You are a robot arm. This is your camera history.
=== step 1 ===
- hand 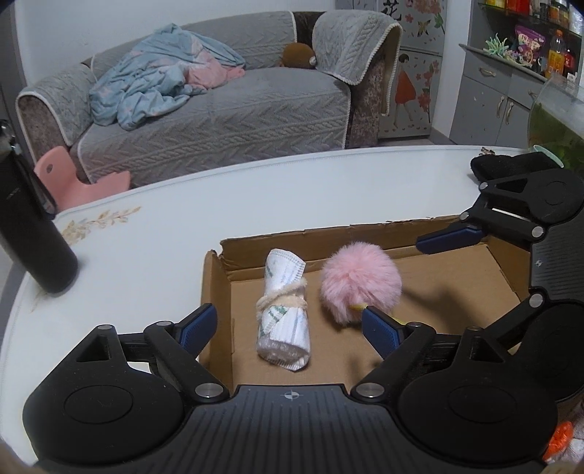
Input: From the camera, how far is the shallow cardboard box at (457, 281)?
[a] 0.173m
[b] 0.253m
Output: b
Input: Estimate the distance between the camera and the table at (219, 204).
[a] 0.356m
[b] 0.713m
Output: a
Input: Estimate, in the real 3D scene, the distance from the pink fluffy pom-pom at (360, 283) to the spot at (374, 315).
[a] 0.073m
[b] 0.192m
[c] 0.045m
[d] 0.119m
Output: a
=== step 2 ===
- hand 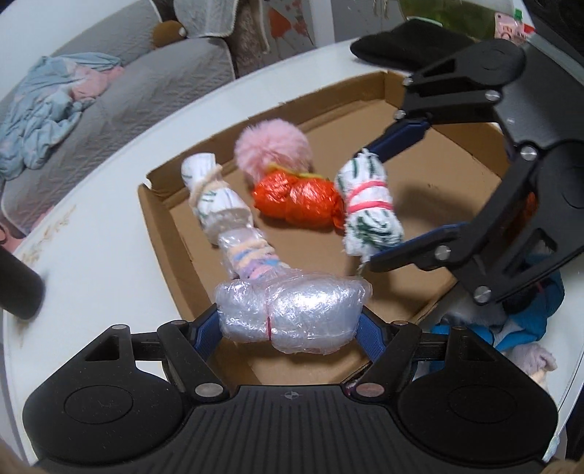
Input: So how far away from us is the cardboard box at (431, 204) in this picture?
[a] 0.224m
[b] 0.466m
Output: a
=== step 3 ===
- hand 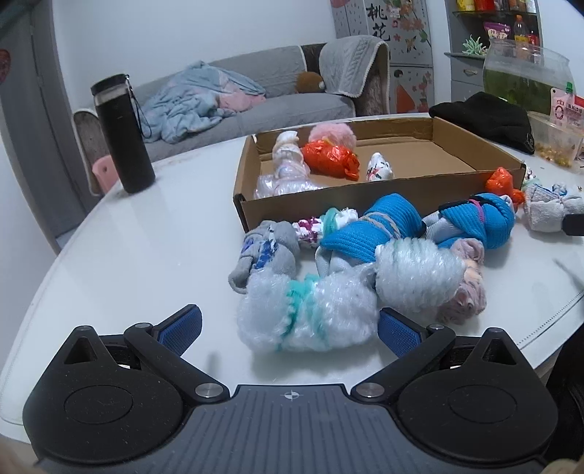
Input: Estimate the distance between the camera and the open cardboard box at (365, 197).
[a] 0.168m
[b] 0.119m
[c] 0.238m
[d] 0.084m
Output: c
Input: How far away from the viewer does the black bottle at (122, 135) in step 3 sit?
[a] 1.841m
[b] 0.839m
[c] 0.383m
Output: c
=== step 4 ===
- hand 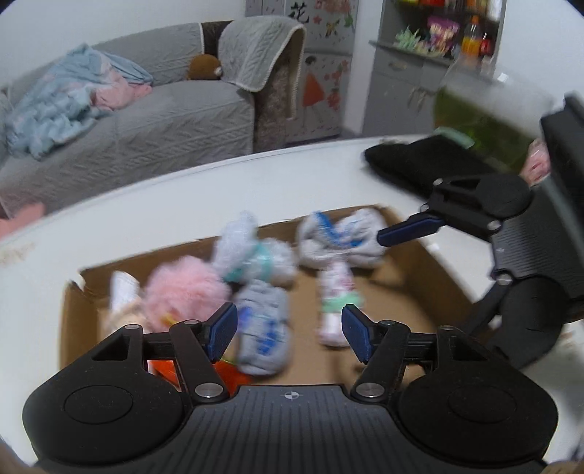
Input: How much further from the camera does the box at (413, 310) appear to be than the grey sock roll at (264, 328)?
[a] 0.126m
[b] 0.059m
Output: b
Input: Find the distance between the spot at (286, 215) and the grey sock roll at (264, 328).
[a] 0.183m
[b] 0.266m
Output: a
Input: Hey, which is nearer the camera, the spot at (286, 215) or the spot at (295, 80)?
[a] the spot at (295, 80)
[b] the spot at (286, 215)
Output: b
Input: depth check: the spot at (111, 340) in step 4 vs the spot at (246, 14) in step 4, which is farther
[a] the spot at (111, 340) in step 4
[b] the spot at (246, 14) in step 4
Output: b
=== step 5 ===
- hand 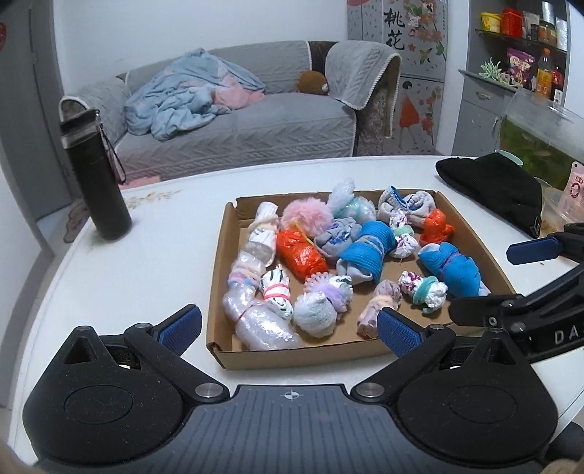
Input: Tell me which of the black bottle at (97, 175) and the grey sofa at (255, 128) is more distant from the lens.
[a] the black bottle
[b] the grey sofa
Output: b
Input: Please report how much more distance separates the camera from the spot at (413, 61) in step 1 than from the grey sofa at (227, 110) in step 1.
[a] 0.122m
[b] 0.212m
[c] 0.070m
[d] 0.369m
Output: b
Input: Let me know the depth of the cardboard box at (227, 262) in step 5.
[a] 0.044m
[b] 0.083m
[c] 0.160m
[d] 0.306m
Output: d
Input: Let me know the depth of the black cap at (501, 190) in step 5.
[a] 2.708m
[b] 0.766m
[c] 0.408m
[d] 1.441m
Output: c
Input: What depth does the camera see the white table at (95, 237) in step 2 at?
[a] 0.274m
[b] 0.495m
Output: a
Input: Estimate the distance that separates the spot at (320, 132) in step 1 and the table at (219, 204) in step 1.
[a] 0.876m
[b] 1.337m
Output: a
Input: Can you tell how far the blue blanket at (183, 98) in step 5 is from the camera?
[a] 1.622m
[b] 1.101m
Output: b
